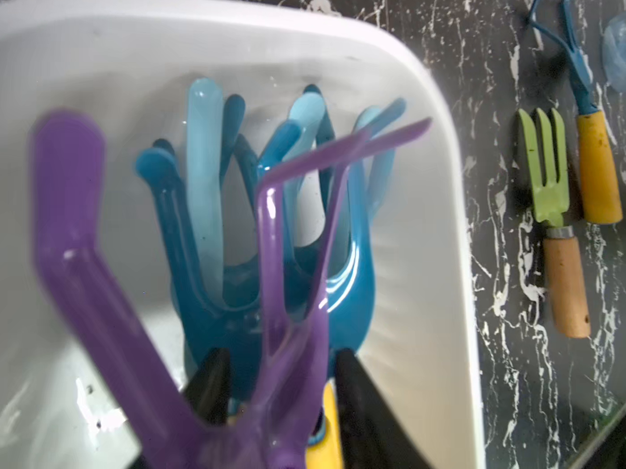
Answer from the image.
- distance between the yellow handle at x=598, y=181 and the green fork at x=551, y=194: 6.2 cm
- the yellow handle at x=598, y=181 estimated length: 9.6 cm
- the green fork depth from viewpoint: 25.4 cm
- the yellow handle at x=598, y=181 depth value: 27.1 cm
